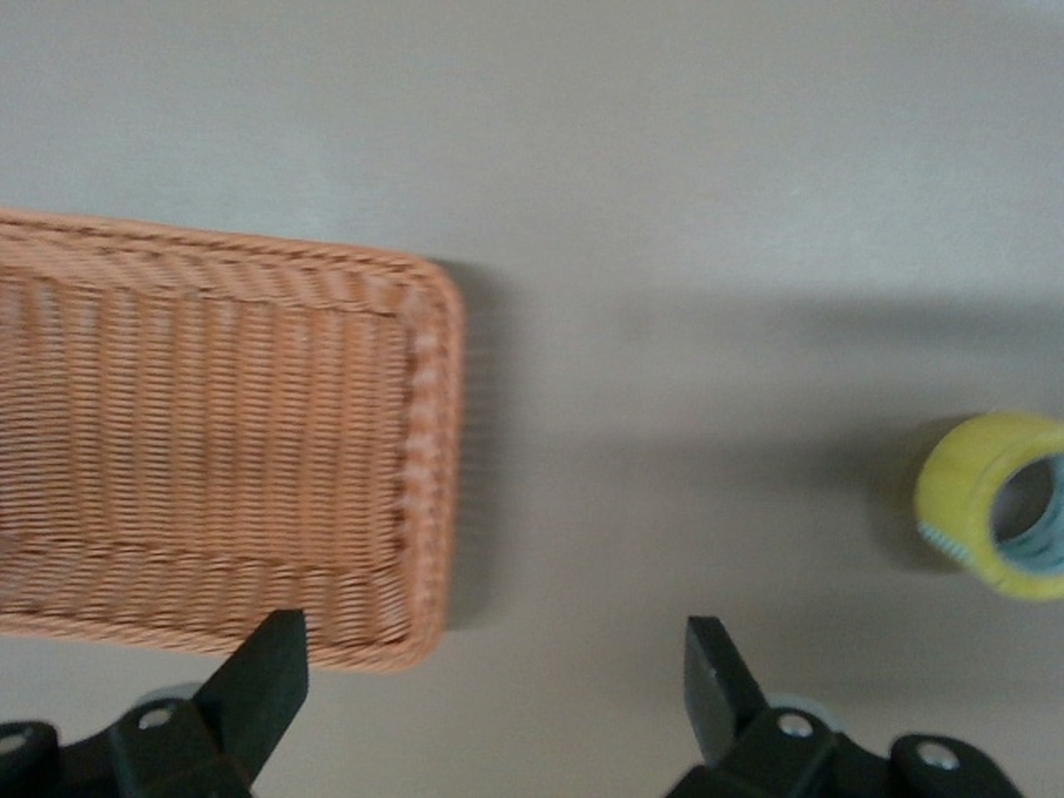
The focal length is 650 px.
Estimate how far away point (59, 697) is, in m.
0.452
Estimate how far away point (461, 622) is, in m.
0.442
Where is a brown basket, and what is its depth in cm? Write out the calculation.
Location: (230, 406)
Edges: (200, 651), (240, 234)
Span in the image = sqrt((240 - 200)^2 + (651 - 234)^2) = 419 px
Real span ≈ 24.4 cm
Distance from the camera = focal length * real span / span in the image = 650 * 24.4 / 419 = 37.9 cm
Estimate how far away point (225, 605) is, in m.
0.399
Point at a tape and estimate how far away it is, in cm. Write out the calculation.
Location: (976, 477)
Edges: (989, 414), (989, 584)
Span in the image = 584 - 414 = 170 px
Real span ≈ 10.5 cm
Distance from the camera = focal length * real span / span in the image = 650 * 10.5 / 170 = 40.1 cm
